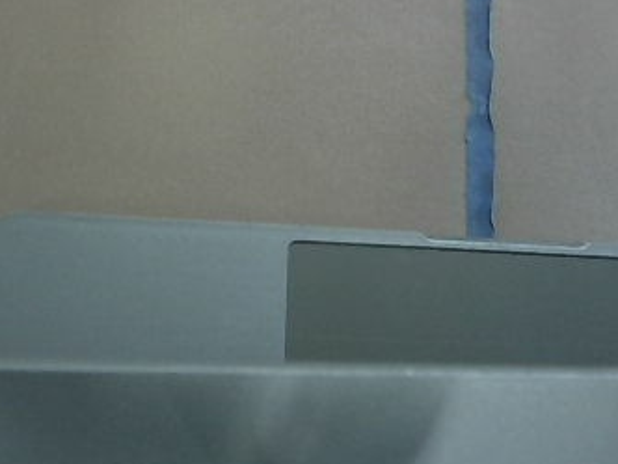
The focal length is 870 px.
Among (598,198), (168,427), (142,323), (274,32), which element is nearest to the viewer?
(168,427)

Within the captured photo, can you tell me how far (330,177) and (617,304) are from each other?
98mm

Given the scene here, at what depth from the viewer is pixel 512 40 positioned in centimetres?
28.7

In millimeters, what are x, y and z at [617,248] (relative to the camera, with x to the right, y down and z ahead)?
(97, 5, 277)

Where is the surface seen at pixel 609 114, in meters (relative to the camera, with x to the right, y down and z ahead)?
(0.100, -0.039, 0.293)

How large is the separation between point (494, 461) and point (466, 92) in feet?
0.437

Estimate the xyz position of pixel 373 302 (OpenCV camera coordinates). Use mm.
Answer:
(19, 21, 255)

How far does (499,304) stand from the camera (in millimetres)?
265

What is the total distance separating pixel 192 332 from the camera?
24.1 cm

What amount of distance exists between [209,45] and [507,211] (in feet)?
0.352

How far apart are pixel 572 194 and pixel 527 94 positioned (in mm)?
36

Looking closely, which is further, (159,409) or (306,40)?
(306,40)

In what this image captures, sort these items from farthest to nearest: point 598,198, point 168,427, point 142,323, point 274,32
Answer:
point 598,198, point 274,32, point 142,323, point 168,427

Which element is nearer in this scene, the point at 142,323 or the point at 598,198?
the point at 142,323

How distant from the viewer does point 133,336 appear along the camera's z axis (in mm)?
237

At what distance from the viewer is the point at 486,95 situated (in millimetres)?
282

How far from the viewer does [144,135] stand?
0.253m

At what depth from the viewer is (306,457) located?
17.5 centimetres

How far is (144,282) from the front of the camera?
0.239m

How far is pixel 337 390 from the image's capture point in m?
0.178

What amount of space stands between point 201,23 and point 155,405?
0.441 feet

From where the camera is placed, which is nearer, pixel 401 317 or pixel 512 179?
pixel 401 317
